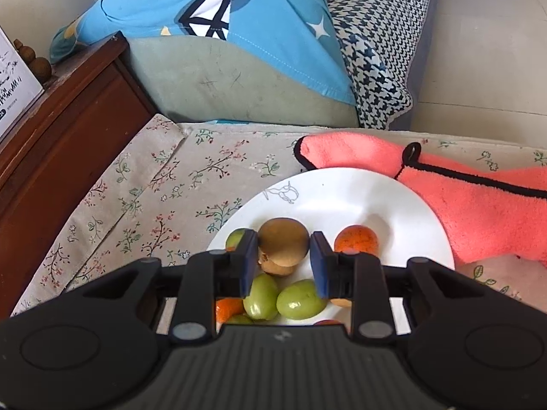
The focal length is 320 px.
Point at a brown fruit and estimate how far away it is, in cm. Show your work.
Position in the image: (282, 237)
Edge pixels: (283, 217), (283, 267)
Apparent span = 267 − 217 = 50 px
Physical span ≈ 2.2 cm
Depth = focal length × physical span / apparent span = 320 × 2.2 / 50 = 14.1 cm
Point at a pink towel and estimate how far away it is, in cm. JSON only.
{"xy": [525, 212], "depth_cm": 15.3}
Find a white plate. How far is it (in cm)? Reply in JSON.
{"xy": [332, 199], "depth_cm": 26.0}
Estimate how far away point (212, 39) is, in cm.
33.4
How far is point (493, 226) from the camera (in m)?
0.167
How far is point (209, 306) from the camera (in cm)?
6.5
